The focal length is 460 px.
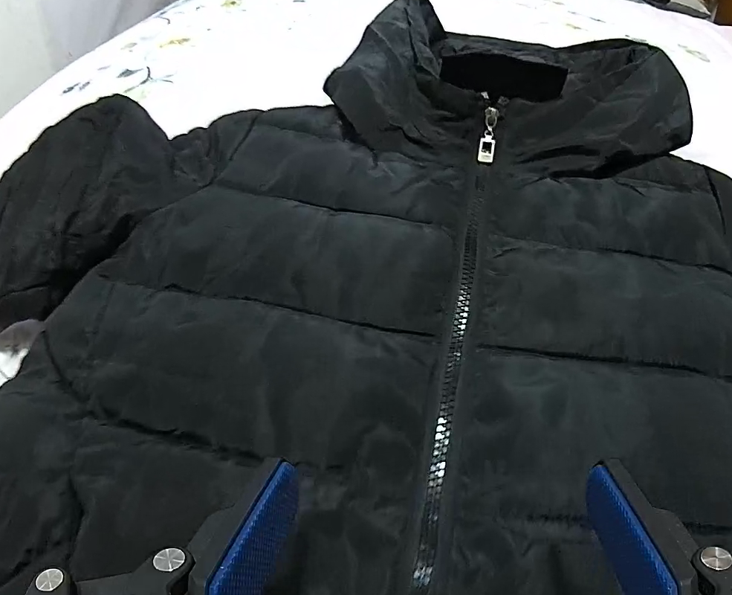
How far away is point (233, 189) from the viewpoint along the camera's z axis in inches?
10.44

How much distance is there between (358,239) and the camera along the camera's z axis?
0.232 m

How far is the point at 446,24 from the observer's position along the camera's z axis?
54.8 centimetres

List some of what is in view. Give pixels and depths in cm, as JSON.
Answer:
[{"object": "black puffer jacket", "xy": [442, 323], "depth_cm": 19.9}]

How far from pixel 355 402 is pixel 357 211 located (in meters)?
0.117

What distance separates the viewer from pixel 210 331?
19.9cm

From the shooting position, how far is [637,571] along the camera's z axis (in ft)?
0.219

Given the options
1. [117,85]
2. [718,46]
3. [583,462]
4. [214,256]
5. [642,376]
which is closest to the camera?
[583,462]

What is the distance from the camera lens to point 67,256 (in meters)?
0.230

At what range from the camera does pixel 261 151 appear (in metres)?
0.288

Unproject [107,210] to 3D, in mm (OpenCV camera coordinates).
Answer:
(-154, -54, 239)

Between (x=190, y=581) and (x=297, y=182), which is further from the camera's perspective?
(x=297, y=182)

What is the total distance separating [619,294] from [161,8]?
72.85 inches

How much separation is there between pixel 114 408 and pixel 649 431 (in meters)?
0.227

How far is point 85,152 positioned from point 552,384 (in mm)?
300

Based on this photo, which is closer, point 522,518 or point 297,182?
point 522,518

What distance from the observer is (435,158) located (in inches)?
11.28

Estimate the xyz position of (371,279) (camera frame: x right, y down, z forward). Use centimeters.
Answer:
(0.3, -0.9, 21.5)
